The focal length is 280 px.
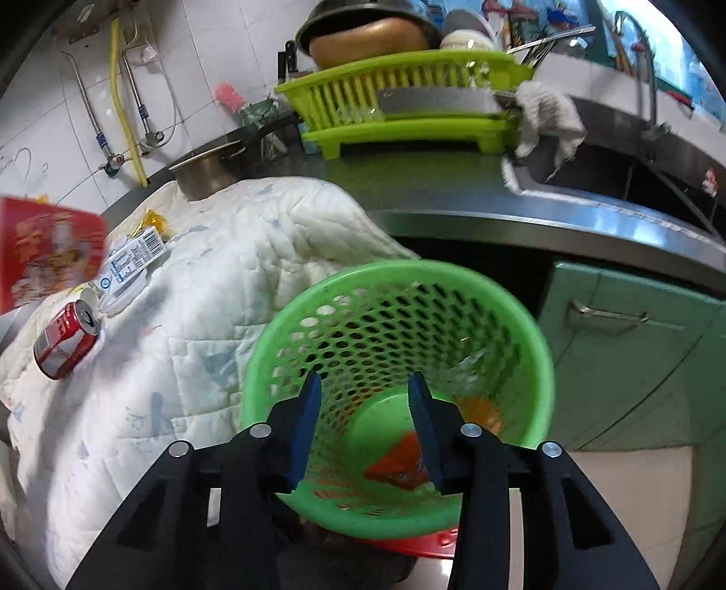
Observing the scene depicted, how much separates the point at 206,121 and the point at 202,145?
0.081m

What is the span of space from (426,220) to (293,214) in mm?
157

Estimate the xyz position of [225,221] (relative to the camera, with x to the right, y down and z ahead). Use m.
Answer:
(-0.191, -0.122, 0.345)

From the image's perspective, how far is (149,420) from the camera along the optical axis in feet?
0.569

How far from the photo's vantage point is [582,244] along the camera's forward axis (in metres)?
0.214

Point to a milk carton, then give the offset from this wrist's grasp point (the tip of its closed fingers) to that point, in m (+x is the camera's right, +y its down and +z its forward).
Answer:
(131,258), offset (-0.297, -0.101, 0.135)

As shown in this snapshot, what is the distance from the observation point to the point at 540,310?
296 mm

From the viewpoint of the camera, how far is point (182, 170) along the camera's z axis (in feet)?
1.510

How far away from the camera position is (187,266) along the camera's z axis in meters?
0.278

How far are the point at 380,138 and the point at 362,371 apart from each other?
1.288ft

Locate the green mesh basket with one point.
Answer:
[521, 345]

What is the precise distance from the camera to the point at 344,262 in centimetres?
35.1

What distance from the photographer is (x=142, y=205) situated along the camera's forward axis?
51.2 centimetres

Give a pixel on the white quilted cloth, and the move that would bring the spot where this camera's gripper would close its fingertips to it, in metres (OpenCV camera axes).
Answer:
(218, 281), offset (-0.144, -0.064, 0.123)

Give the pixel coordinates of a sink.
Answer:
[635, 181]

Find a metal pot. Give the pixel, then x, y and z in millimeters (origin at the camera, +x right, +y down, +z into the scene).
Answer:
(209, 175), at (-323, -283, 480)

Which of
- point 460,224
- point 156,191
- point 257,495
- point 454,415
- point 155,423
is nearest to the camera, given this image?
point 257,495

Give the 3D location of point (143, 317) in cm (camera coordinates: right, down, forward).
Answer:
(-23.4, 0.9, 23.2)

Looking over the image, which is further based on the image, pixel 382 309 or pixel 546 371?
pixel 382 309

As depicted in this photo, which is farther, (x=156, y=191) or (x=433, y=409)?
(x=156, y=191)

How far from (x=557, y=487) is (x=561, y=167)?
41.2cm

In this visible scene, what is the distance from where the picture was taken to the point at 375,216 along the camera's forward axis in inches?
11.51

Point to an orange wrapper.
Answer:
(394, 463)
